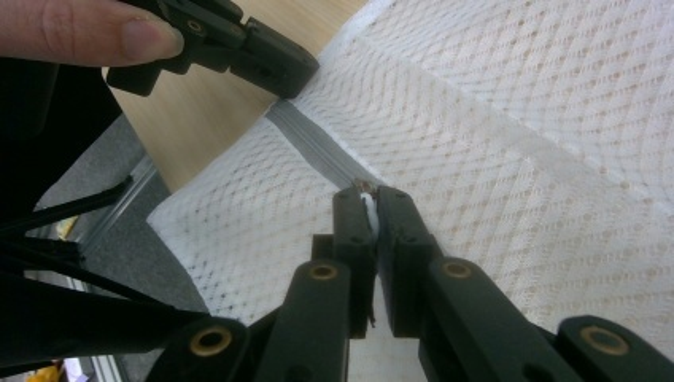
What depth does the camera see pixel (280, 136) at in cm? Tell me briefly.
Pixel (280, 136) is at a depth of 18.1cm.
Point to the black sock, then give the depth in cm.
I can't answer that: there isn't a black sock in the photo.
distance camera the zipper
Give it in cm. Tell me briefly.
The photo places the zipper at a depth of 17.3cm.
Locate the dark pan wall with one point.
I don't see the dark pan wall anywhere in the frame.
